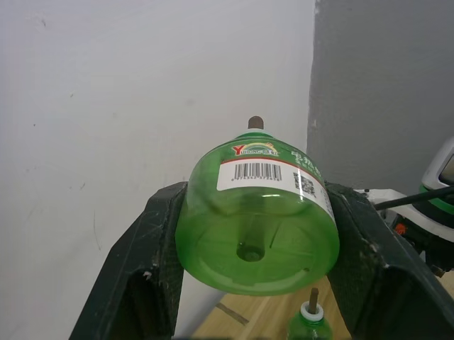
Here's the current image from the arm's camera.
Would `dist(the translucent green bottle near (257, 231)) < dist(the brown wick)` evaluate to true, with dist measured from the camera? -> yes
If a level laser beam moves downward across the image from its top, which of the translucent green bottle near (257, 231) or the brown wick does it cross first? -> the translucent green bottle
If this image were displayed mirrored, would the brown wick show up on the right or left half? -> left
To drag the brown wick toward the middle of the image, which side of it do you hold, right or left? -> left
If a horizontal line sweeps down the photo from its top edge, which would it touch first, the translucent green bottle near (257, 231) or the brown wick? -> the translucent green bottle
